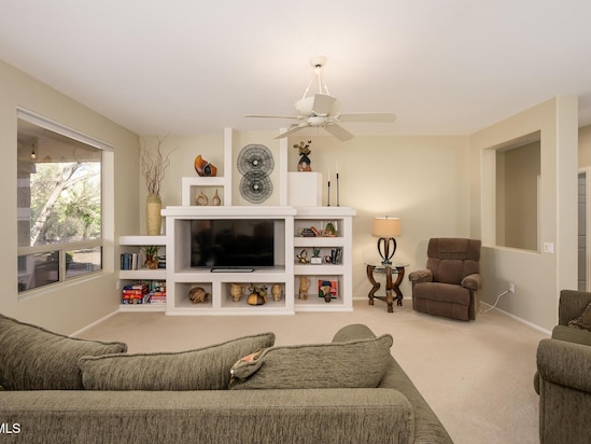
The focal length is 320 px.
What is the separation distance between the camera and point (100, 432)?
0.87 metres

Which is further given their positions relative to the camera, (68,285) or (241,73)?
(68,285)

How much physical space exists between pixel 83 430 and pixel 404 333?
3329 mm

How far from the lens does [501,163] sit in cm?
550

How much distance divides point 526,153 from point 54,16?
6.12m

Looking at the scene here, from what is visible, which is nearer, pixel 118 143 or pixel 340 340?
pixel 340 340

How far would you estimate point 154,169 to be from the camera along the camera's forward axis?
16.4 feet

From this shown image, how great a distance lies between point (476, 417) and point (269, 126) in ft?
12.9

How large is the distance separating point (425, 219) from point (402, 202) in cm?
46

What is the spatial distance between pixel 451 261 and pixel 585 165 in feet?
7.41

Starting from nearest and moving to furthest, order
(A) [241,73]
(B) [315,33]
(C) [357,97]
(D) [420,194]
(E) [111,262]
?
(B) [315,33] < (A) [241,73] < (C) [357,97] < (E) [111,262] < (D) [420,194]

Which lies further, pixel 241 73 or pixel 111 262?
pixel 111 262

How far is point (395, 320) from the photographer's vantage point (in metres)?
4.05

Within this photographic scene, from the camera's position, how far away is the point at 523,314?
13.1ft

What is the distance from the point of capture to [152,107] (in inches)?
147

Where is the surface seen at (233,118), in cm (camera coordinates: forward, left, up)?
(418, 83, 138)

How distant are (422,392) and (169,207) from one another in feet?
12.1

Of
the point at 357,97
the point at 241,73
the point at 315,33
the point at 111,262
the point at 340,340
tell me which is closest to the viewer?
the point at 340,340

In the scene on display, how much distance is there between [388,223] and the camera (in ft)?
14.9

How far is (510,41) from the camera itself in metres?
2.39

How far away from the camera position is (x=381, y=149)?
5.09 meters

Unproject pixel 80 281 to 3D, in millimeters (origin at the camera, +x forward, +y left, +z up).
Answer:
(3663, 2523, -697)

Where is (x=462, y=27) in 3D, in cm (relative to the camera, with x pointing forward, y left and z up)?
(221, -114, 134)
